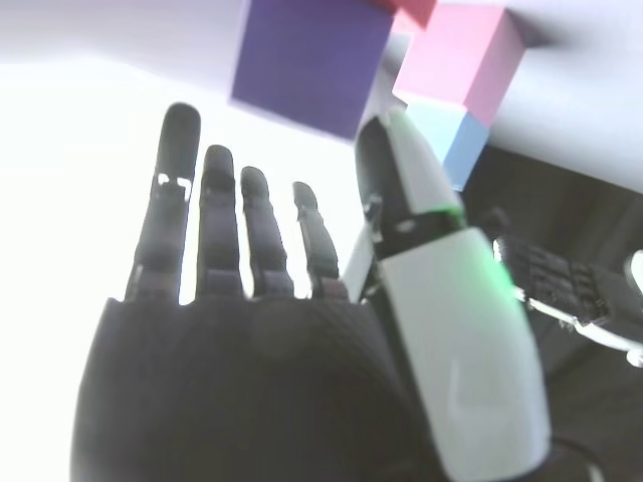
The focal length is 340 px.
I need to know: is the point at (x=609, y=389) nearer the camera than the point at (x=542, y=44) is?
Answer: No
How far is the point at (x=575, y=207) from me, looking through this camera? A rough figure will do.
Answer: 777 mm
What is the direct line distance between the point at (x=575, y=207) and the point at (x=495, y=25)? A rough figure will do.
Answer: 724 mm
